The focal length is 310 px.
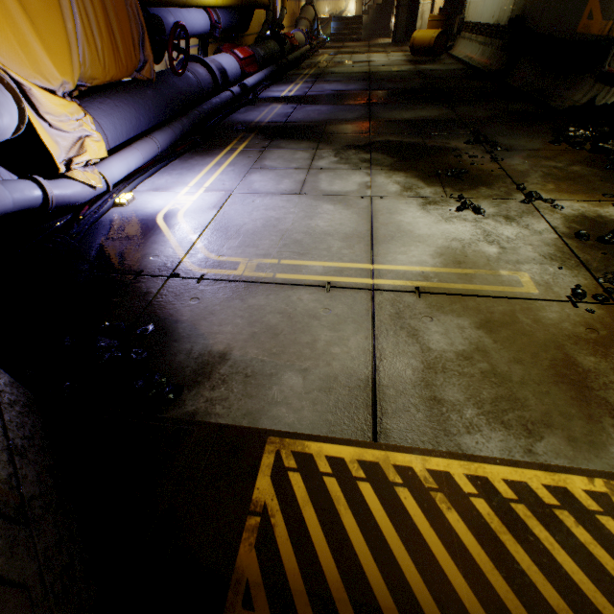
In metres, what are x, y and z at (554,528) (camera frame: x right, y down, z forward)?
(0.87, 0.78, 1.08)

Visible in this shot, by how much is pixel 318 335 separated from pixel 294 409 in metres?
0.49

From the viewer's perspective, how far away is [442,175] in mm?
3502

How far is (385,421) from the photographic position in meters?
1.43

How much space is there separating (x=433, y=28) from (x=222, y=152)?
1276 cm

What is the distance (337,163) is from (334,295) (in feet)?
8.31

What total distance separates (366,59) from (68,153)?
13392 mm

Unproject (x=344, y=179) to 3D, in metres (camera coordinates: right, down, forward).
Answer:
(0.43, -1.45, 3.51)

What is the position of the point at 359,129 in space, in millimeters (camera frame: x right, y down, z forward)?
(853, -2903, 5008)

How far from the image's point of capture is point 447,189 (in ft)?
10.6

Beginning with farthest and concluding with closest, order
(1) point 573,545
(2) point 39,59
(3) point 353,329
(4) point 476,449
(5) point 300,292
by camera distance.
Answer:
(2) point 39,59, (5) point 300,292, (3) point 353,329, (4) point 476,449, (1) point 573,545

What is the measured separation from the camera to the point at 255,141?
4734 mm

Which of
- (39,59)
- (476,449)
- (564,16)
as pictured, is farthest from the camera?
(564,16)

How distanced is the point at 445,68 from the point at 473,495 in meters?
12.2

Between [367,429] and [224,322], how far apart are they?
3.50ft

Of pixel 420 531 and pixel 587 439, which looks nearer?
pixel 420 531

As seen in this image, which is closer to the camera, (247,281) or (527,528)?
(527,528)

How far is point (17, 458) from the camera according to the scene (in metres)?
1.03

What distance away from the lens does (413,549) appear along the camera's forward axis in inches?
41.3

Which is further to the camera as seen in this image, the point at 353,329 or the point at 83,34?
the point at 83,34

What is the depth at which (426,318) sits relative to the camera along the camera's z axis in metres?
1.90

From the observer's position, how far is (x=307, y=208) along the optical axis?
3.03 m

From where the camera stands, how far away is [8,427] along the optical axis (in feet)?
3.63
